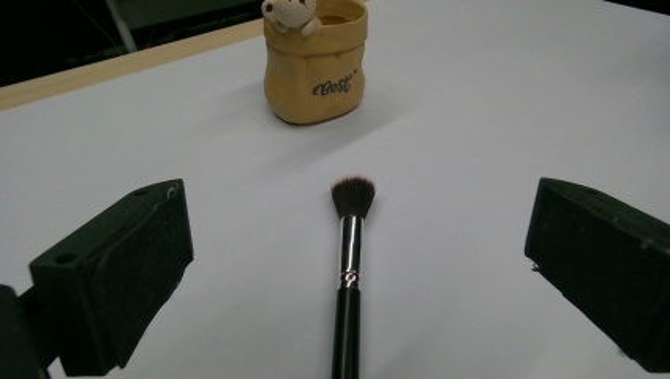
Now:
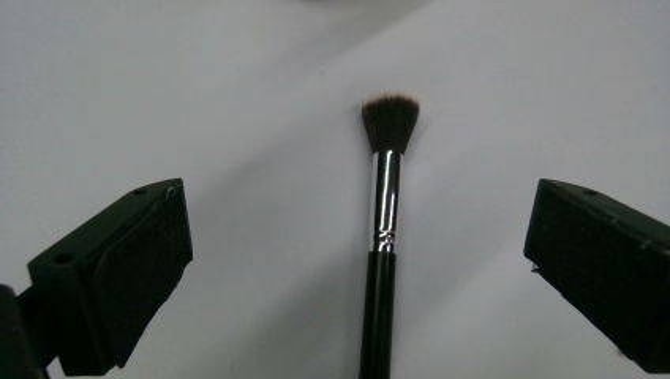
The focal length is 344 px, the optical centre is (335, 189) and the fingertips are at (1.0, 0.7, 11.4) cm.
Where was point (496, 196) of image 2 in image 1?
[445, 248]
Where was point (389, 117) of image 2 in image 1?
[351, 190]
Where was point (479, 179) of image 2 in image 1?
[429, 236]
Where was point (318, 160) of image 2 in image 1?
[296, 228]
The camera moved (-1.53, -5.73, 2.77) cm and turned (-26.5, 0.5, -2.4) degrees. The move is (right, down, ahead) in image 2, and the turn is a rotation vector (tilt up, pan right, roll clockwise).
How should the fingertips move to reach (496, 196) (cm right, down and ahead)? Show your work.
In image 1: (445, 248)
Lens distortion: small
Corrected for the turn = (445, 248) rotated by (26.5, -0.5, 2.4) degrees = (445, 90)
Disparity in y = 90 - 196 = -106 px
Pixels from centre = 90 - 189 = -99 px
Depth = (focal length * move down - pixels from centre * move ahead) / disparity = (344 * (-5.73) - (-99) * 2.77) / (-106) = (-1971.12 - (-274.23)) / (-106) = -1696.89 / (-106) = 16.0 cm
Right of the camera = (x - centre x) * depth / focal length = (496 - 335) * 16.0 / 344 = 7.5 cm
Down from the camera = (y - centre y) * depth / focal length = (196 - 189) * 16.0 / 344 = 0.3 cm
From the fingertips = (right, down, depth) - fingertips = (7.5, 0.3, 16.0) - (1.0, 0.7, 11.4) = (6.5, -0.4, 4.6) cm
Would the fingertips close on that exact spot? no
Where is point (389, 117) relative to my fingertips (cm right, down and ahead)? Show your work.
In image 1: (351, 190)
Lens distortion: small
Corrected for the turn = (351, 190) rotated by (26.5, -0.5, 2.4) degrees = (353, 20)
Disparity in y = 20 - 117 = -97 px
Pixels from centre = 20 - 189 = -169 px
Depth = (focal length * move down - pixels from centre * move ahead) / disparity = (344 * (-5.73) - (-169) * 2.77) / (-97) = (-1971.12 - (-468.13)) / (-97) = -1502.99 / (-97) = 15.5 cm
Right of the camera = (x - centre x) * depth / focal length = (389 - 335) * 15.5 / 344 = 2.4 cm
Down from the camera = (y - centre y) * depth / focal length = (117 - 189) * 15.5 / 344 = -3.2 cm
From the fingertips = (right, down, depth) - fingertips = (2.4, -3.2, 15.5) - (1.0, 0.7, 11.4) = (1.4, -3.9, 4.1) cm
Would the fingertips close on that exact spot? no
